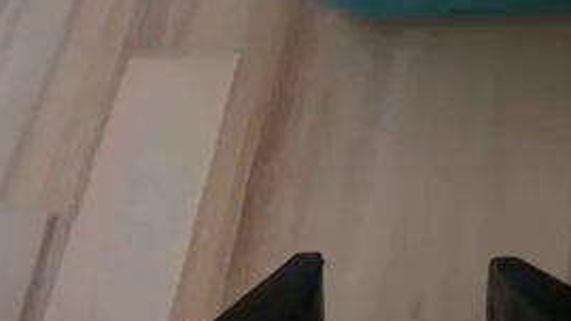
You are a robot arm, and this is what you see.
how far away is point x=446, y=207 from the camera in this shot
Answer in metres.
0.15
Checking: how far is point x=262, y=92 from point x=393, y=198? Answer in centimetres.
5
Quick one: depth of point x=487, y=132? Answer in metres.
0.15
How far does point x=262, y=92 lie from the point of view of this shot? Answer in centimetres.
19
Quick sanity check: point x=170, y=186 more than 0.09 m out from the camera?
Yes
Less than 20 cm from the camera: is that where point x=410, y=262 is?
Yes
